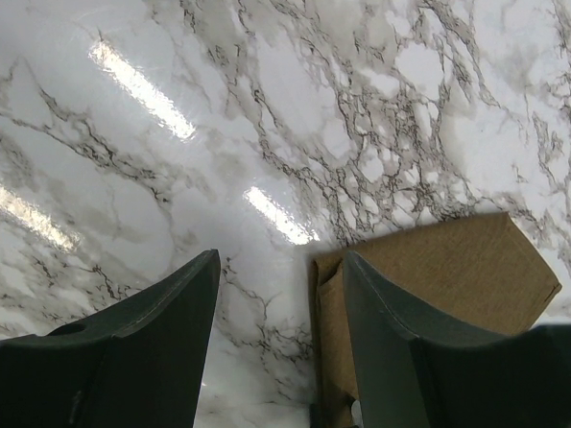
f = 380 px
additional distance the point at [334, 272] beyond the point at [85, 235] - 6.6 cm
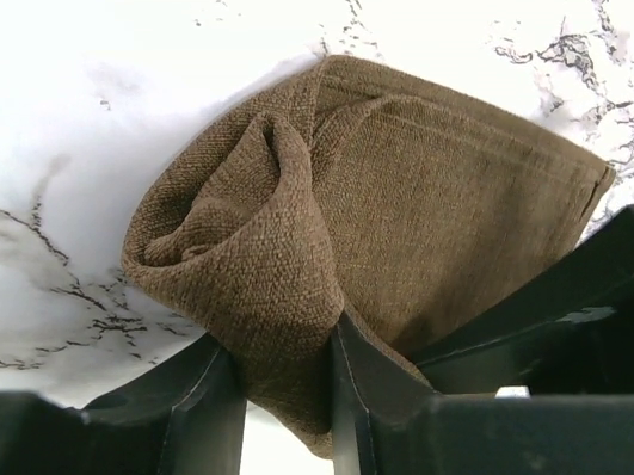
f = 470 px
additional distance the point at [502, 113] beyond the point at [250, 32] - 5.6 cm
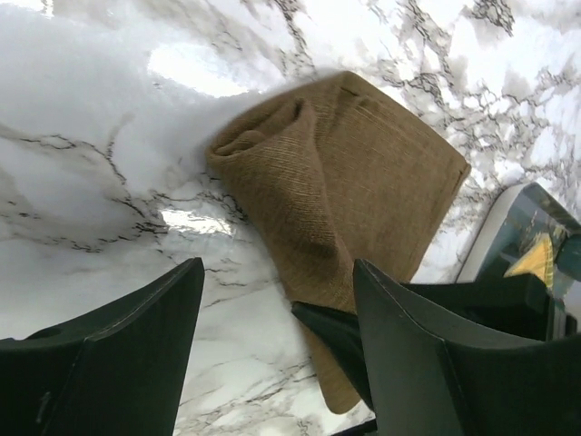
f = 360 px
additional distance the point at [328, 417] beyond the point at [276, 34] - 15.9 cm
